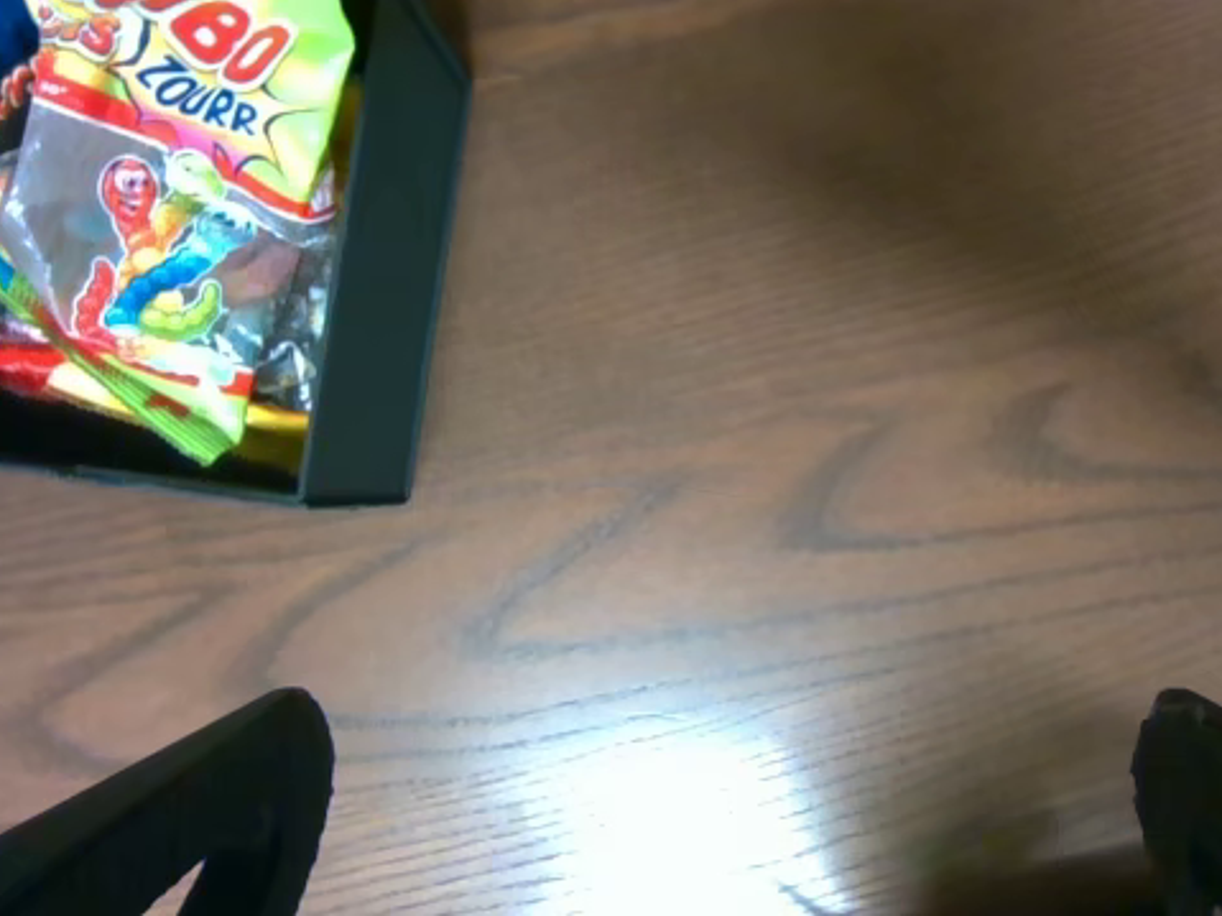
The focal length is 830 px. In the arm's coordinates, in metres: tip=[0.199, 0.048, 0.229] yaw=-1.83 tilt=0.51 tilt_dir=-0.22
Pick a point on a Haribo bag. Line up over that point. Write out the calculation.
Haribo bag: pixel (167, 210)
Spot straight below the gripper: (747, 588)
Offset right in the image ≈ -0.187 m
Offset up in the image ≈ 0.126 m
Image right, in the arm's axes = (cos(yaw), sin(yaw)) = (cos(-1.83), sin(-1.83)) = (-0.256, -0.967)
Image up, in the arm's axes = (-sin(yaw), cos(yaw)) = (0.967, -0.256)
Move = offset right × image right + offset up × image up = -0.187 × (-0.256, -0.967) + 0.126 × (0.967, -0.256) = (0.170, 0.149) m
Target = tip + move = (0.199, 0.048) + (0.170, 0.149) = (0.369, 0.197) m
Length of the move = √(0.170² + 0.149²) = 0.226 m
Lined up before the move (within 0.02 m)? 0.226 ≥ 0.02, so no
